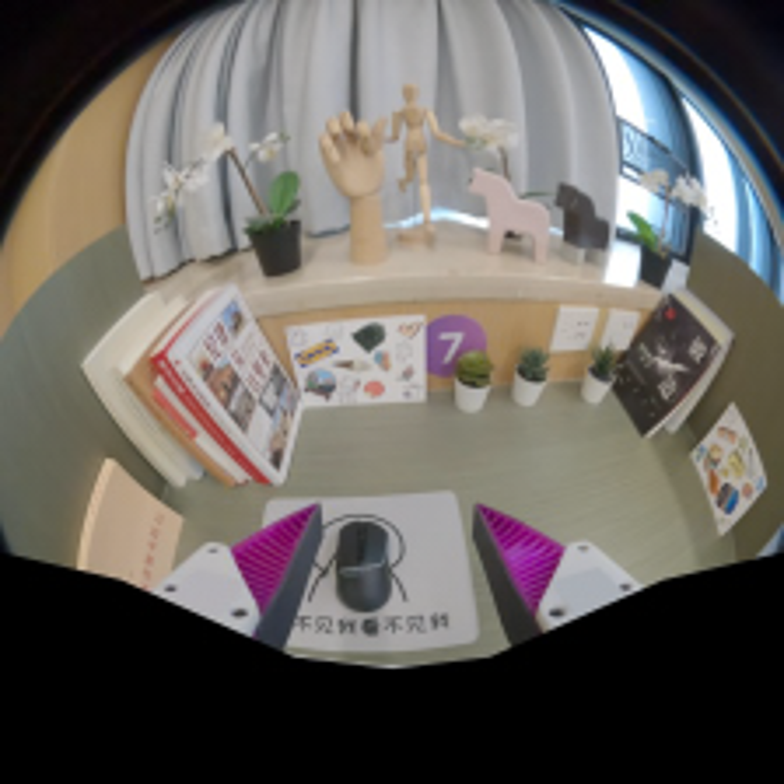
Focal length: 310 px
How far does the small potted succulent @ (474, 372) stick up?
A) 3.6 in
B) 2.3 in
A) 3.6 in
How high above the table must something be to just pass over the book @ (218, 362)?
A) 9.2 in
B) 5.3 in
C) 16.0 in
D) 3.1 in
A) 9.2 in
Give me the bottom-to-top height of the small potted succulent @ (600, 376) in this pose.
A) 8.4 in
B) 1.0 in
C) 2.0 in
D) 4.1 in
D) 4.1 in
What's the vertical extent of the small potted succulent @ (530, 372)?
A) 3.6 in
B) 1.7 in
A) 3.6 in
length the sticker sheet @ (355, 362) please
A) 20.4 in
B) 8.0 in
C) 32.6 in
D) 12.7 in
B) 8.0 in
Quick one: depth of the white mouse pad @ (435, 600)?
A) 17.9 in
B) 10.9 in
B) 10.9 in
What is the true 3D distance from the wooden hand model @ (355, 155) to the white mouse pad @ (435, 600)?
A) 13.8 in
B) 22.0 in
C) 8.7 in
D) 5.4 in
B) 22.0 in
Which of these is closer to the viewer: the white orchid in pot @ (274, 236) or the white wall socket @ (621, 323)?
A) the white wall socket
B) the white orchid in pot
B) the white orchid in pot
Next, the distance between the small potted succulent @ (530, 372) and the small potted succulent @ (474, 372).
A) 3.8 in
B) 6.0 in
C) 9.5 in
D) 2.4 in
A) 3.8 in
